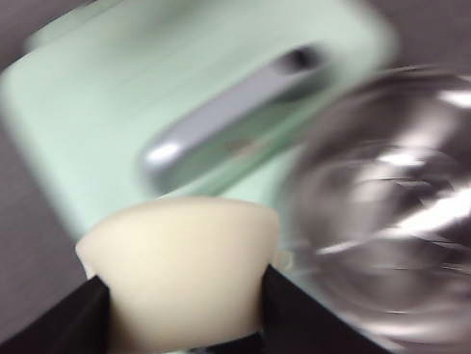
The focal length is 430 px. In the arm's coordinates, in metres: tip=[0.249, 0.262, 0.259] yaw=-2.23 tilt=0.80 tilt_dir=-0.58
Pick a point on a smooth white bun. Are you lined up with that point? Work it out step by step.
Smooth white bun: at (177, 269)
Spot straight below the gripper: (188, 280)
Gap right in the picture ≈ -0.001 m
Gap up in the picture ≈ -0.002 m
Picture right, in the arm's axes = (cos(yaw), sin(yaw)) = (cos(-2.23), sin(-2.23)) = (-0.612, -0.790)
Picture up, in the arm's axes = (-sin(yaw), cos(yaw)) = (0.790, -0.612)
Move = gap right · picture right + gap up · picture up = -0.001 · (-0.612, -0.790) + (-0.002) · (0.790, -0.612) = (-0.001, 0.002) m
Goal = tip + move = (0.249, 0.262) + (-0.001, 0.002) = (0.248, 0.264) m
Distance to move = √((-0.001)² + 0.002²) = 0.002 m
Lined up (within 0.02 m)? 0.002 < 0.02, so yes
